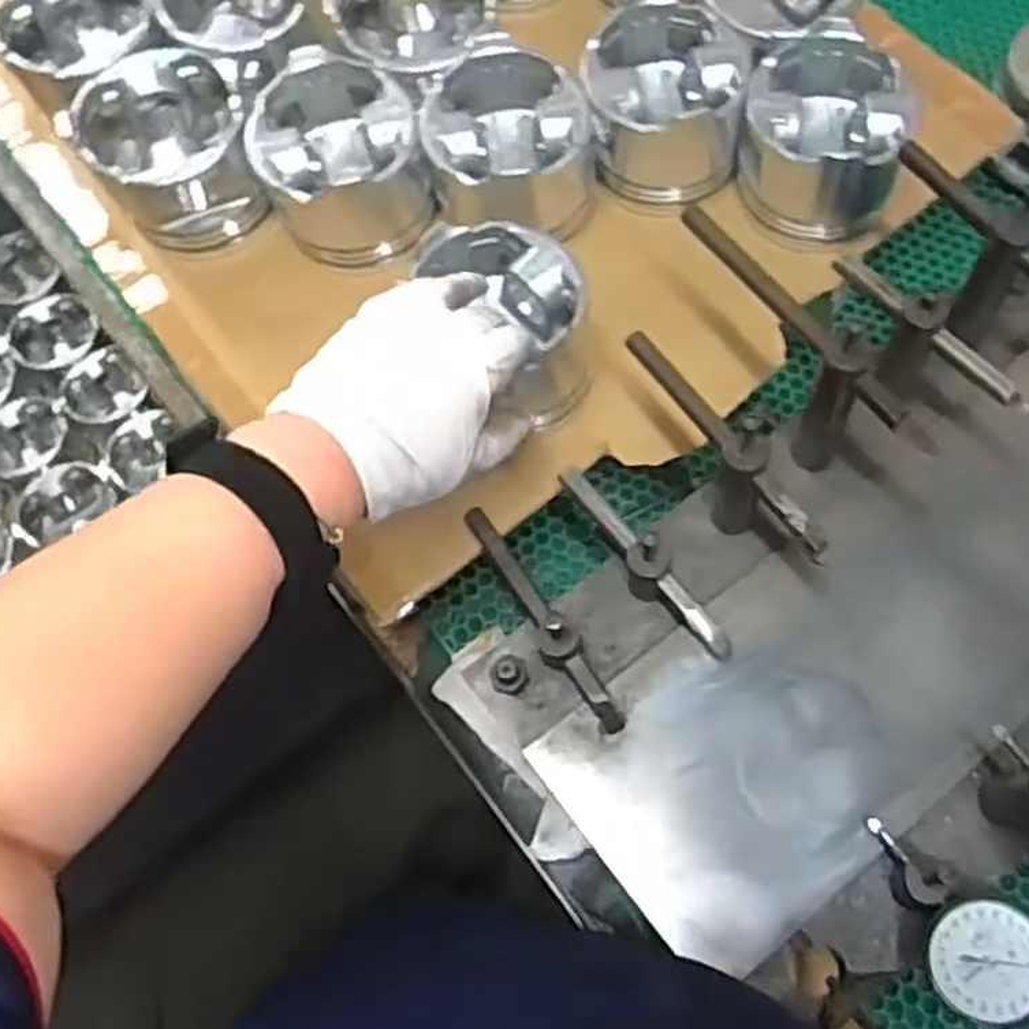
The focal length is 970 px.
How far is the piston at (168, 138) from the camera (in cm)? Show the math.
Edges: (112, 65), (242, 238)
True size ~ 13.8 cm
Size in pixels = sqrt((242 - 112)**2 + (238 - 65)**2) = 216 px
Depth = focal length * true size / size in pixels = 970 * 13.8 / 216 = 62.0 cm
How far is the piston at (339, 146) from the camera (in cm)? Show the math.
Edges: (339, 54), (339, 267)
True size ~ 13.3 cm
Size in pixels = 267 - 54 = 213 px
Depth = focal length * true size / size in pixels = 970 * 13.3 / 213 = 60.6 cm
